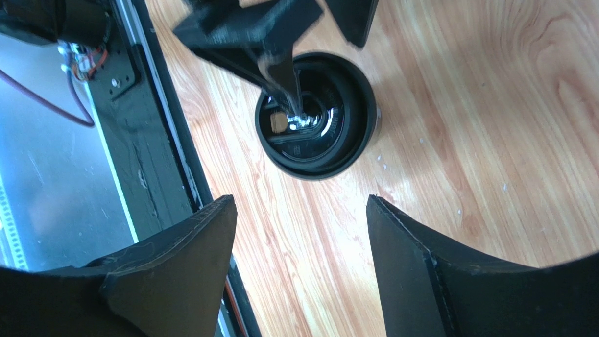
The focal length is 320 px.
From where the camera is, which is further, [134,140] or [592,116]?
[134,140]

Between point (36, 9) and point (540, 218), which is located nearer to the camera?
point (540, 218)

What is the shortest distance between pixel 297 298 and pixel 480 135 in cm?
24.9

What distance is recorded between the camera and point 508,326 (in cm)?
5.2

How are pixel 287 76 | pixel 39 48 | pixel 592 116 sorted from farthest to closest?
pixel 39 48
pixel 592 116
pixel 287 76

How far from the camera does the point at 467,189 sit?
26.6cm

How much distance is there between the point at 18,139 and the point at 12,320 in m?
0.74

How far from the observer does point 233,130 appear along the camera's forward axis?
37.0 centimetres

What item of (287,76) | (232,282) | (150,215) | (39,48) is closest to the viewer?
(287,76)

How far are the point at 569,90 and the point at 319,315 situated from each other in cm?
30.2

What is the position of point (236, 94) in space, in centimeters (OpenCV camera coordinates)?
(-7.2, -8.5, 36.3)

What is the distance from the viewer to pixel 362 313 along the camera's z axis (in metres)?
0.32

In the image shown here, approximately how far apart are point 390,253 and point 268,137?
0.13 m

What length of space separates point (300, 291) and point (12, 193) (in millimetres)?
632

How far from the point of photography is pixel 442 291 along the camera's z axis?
0.224ft

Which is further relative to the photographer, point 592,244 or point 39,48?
point 39,48

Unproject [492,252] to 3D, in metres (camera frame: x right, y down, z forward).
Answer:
(0.162, 0.070, 0.262)

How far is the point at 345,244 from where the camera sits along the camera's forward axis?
321 millimetres

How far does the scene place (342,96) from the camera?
19.4 centimetres

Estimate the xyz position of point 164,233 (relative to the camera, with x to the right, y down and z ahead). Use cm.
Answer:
(-4.2, 2.0, 9.9)

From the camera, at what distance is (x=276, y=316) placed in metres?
0.37

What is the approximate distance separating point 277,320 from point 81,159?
40.1 cm

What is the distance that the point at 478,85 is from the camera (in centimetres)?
25.5
